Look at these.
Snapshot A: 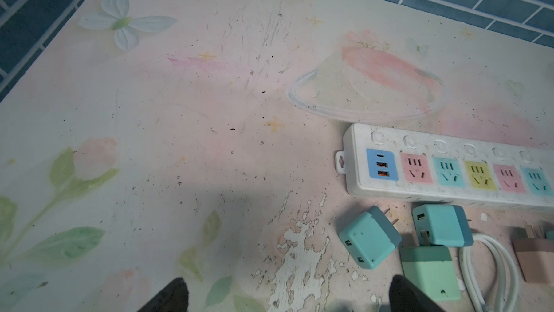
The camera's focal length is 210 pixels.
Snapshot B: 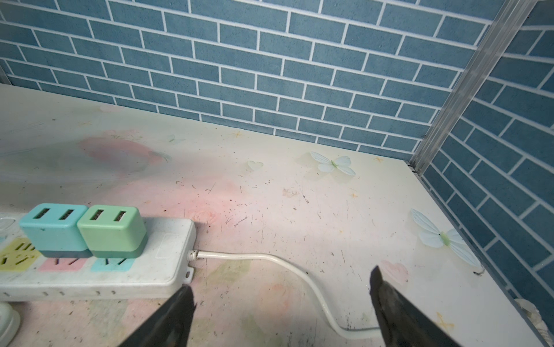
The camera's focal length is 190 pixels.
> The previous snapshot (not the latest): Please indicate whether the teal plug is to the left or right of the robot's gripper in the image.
right
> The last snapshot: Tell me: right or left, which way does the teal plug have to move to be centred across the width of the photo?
right
